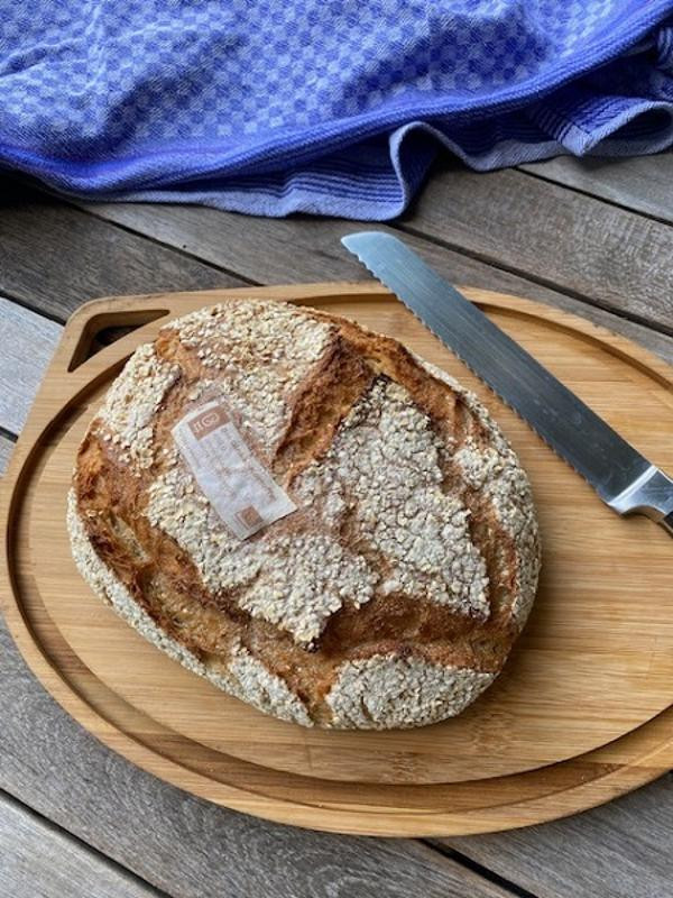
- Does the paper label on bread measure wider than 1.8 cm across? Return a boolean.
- True
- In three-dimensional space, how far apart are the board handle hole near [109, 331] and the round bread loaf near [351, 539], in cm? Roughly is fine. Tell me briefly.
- That's roughly 26 cm.
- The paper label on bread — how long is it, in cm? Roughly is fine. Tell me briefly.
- Best guess, 7 cm.
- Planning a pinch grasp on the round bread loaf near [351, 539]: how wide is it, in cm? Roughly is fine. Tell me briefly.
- Close to 19 cm.
